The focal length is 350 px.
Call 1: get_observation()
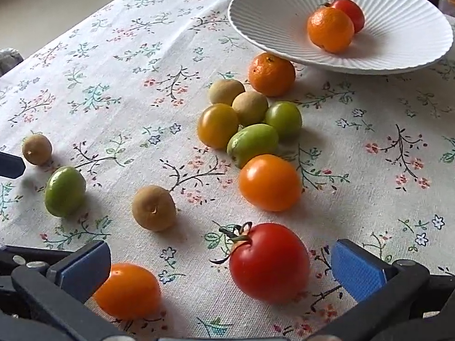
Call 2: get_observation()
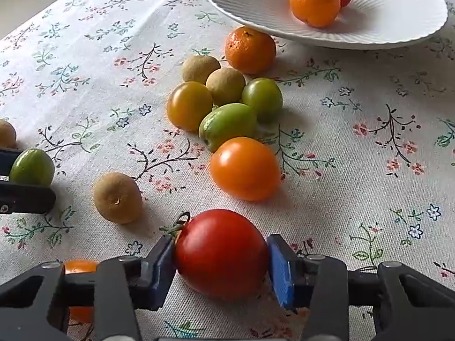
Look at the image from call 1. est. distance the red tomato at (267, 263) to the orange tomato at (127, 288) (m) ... 0.069
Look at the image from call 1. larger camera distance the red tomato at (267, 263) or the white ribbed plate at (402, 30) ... white ribbed plate
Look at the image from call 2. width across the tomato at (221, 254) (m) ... 0.036
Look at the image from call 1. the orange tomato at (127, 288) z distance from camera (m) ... 0.158
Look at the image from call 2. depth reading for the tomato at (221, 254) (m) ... 0.121
